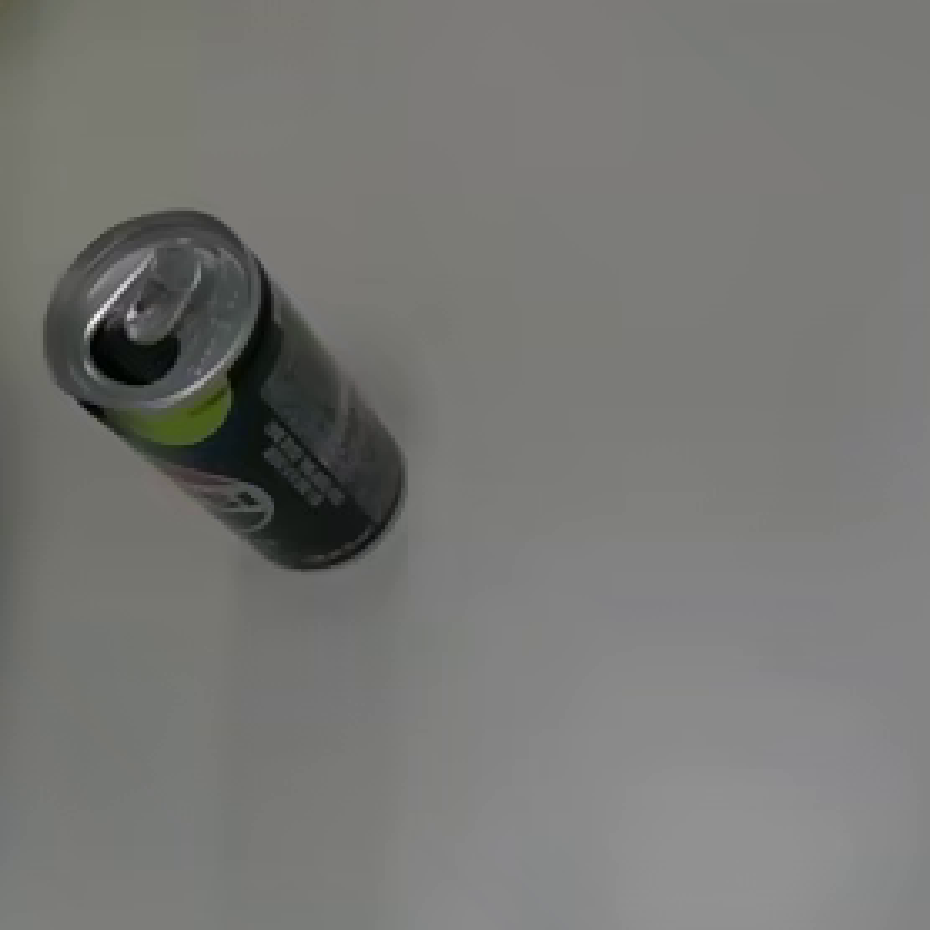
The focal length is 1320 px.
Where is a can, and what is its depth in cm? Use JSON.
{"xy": [185, 342], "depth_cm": 29.2}
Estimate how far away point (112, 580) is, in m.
0.397
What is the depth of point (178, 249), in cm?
29.9
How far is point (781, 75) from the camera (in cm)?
39.3
